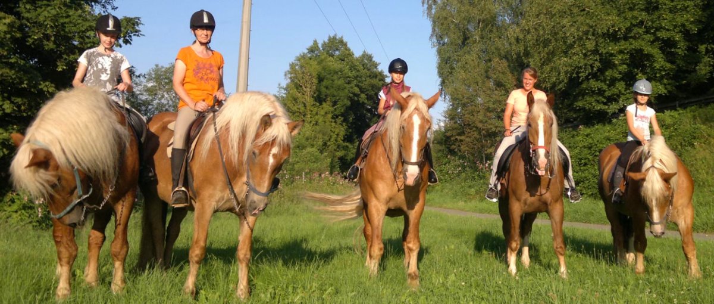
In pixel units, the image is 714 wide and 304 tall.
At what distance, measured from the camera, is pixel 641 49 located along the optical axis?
23.2 metres

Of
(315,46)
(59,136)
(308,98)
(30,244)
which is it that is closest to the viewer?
(59,136)

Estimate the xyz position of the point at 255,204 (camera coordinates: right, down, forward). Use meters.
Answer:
(-0.97, 0.50, 5.15)

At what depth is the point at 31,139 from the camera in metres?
4.49

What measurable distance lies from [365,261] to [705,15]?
21249mm

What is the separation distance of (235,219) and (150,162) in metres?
7.49

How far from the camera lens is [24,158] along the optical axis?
432cm

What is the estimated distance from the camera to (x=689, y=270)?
6.77 m

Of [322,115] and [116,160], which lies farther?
[322,115]

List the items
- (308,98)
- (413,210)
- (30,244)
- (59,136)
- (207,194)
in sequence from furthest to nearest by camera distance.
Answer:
(308,98) → (30,244) → (413,210) → (207,194) → (59,136)

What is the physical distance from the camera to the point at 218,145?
18.6 ft

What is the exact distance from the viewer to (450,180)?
3108 cm

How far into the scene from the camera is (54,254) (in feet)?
23.7

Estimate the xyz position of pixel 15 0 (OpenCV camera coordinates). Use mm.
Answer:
(-9810, -4353, 15422)

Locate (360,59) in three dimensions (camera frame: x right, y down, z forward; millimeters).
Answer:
(464, -11103, 64375)

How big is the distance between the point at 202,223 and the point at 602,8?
2410cm

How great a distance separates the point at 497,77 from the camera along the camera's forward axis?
30312 millimetres

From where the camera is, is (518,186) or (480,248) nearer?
(518,186)

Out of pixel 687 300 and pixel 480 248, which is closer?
pixel 687 300

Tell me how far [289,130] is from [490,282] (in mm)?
2903

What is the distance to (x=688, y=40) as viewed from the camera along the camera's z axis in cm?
2339

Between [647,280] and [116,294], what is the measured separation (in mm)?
5897

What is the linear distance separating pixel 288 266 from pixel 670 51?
22.2m
